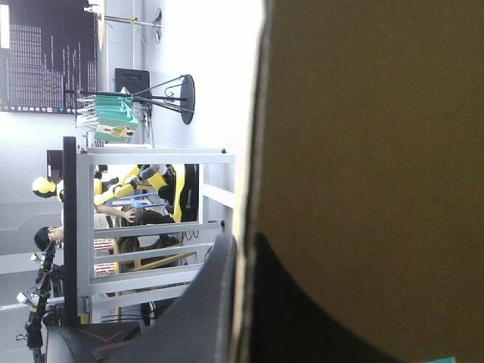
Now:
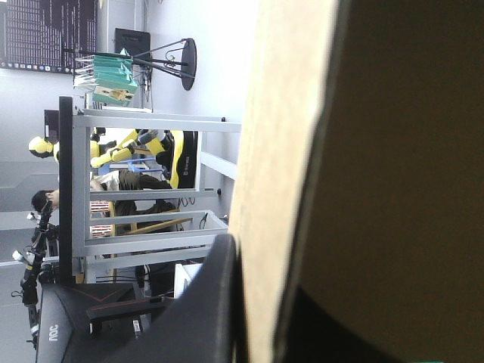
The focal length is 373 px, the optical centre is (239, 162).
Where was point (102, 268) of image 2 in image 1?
[107, 307]
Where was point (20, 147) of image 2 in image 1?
[22, 189]
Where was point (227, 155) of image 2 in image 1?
[228, 186]
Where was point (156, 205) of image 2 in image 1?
[160, 240]
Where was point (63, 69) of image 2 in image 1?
[65, 110]
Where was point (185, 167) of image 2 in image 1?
[188, 200]
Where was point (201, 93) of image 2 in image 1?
[201, 126]
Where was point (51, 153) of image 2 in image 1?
[54, 193]
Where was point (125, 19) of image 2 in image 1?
[124, 59]
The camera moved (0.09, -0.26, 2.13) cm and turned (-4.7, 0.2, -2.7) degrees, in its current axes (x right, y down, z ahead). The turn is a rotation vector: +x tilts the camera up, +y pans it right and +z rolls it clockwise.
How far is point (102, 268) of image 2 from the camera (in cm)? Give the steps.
Same point in image 1: (107, 307)
Lens distortion: small
With the camera's turn undone = (107, 307) rotated by (4.7, -0.2, 2.7) degrees = (103, 267)
Disparity in x = 103 - 102 = 1 px, too small to triangulate
Depth by eye ≈ 190.4 cm
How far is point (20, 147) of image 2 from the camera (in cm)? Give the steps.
Same point in image 1: (22, 189)
Lens distortion: small
With the camera's turn undone = (22, 189) rotated by (4.7, -0.2, 2.7) degrees = (20, 148)
Disparity in y = 148 - 147 = 1 px, too small to triangulate
Depth by eye ≈ 500.1 cm
